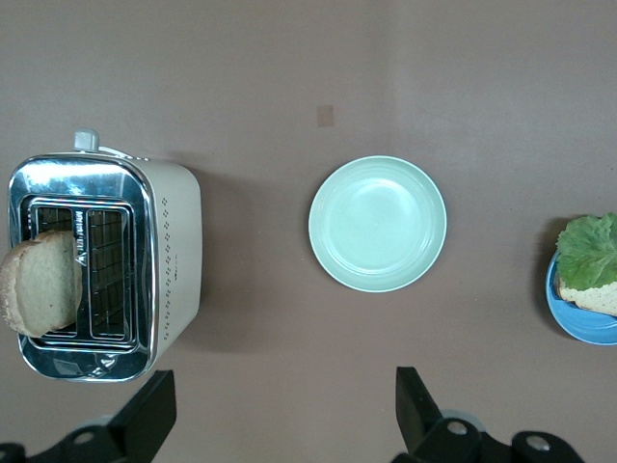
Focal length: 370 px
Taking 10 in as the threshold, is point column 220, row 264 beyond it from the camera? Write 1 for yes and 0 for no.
1

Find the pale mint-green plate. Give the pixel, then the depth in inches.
column 376, row 225, 21.8 in

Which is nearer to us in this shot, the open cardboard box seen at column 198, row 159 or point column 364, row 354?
No open cardboard box in view.

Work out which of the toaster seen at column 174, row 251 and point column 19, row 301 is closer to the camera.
point column 19, row 301

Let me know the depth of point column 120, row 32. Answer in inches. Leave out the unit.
20.6

